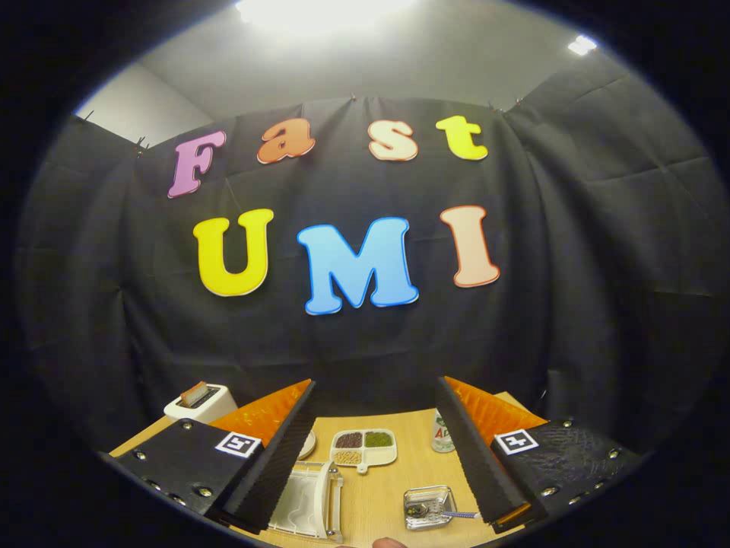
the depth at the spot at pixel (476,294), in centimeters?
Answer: The spot at pixel (476,294) sits 73.1 cm from the camera.
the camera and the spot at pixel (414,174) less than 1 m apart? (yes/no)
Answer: yes
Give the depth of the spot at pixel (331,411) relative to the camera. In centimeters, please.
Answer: The camera is separated from the spot at pixel (331,411) by 70.0 cm.
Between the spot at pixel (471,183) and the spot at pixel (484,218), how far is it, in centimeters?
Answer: Going straight from the spot at pixel (484,218) to the spot at pixel (471,183) covers 15.3 cm.
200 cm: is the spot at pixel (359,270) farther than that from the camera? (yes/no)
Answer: no
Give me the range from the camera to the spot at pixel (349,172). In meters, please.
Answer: The camera is separated from the spot at pixel (349,172) by 0.735 m.
